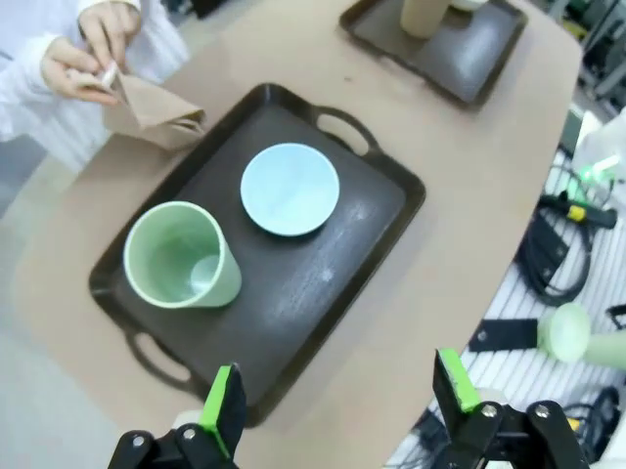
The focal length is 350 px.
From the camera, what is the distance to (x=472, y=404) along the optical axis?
9.1 centimetres

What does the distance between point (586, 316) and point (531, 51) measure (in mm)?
553

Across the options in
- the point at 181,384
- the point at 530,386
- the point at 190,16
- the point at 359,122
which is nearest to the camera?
the point at 181,384

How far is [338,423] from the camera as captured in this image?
1.323 ft

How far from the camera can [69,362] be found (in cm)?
39.7

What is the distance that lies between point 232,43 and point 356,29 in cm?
21.5

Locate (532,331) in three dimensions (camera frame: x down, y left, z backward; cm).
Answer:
(17.4, -41.7, -57.1)

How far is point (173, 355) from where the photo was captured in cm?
40.5

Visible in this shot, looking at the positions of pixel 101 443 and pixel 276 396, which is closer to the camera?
pixel 276 396

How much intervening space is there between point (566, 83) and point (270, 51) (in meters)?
0.604

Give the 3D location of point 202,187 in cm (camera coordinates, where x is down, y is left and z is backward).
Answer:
(-7.2, 14.7, -46.0)

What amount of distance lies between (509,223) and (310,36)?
43.9 cm

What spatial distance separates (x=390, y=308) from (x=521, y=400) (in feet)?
1.283

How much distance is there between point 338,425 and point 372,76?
0.509m

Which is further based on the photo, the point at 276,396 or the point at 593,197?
the point at 593,197

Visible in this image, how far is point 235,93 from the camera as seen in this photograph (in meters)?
0.499

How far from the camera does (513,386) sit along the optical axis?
0.556m

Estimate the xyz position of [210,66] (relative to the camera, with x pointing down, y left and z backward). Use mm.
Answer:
(-279, 164, -510)

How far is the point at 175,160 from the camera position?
1.538 ft

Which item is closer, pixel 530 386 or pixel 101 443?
pixel 530 386

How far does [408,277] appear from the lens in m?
0.449

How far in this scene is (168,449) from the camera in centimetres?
8.3

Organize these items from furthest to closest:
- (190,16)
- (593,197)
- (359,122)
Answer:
(190,16) → (593,197) → (359,122)
